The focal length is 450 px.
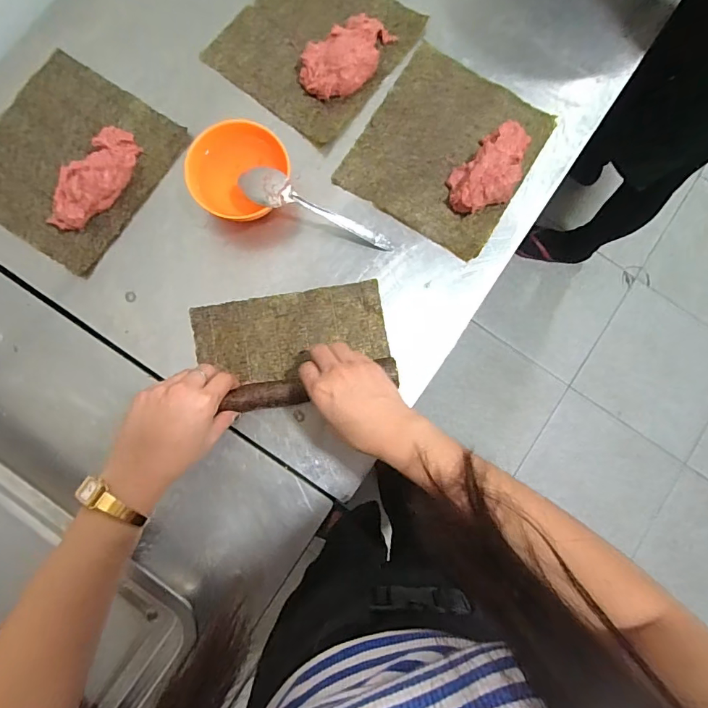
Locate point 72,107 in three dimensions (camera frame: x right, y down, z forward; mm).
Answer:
(-315, -277, 502)

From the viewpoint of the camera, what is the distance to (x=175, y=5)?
53.7 centimetres

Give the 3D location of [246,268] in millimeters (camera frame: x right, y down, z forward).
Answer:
(-118, -93, 491)

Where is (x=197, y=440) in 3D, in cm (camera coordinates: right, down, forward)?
(-13.3, 7.3, 38.0)

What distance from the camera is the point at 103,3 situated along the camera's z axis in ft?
1.74

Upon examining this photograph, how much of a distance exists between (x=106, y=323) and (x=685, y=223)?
1.64m

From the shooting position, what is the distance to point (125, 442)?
0.36 metres

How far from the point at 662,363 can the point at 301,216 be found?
50.74 inches

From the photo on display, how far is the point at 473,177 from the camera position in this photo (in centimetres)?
48.4

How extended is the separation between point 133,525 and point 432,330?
0.33 meters

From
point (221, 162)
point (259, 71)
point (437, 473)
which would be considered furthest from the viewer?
point (259, 71)

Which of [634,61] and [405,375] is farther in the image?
[634,61]

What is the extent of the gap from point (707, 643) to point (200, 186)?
0.54 metres

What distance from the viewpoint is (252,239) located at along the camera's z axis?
496 millimetres

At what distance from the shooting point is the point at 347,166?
1.679 ft

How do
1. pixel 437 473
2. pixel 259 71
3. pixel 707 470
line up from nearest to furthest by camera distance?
pixel 437 473 < pixel 259 71 < pixel 707 470

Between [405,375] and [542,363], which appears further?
[542,363]

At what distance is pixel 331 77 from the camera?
500 millimetres

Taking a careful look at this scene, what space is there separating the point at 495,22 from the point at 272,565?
698mm

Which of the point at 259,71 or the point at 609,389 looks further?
the point at 609,389

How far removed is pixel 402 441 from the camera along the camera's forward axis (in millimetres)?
364

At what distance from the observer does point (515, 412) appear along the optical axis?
4.184 feet

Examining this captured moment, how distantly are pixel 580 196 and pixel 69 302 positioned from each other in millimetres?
1251
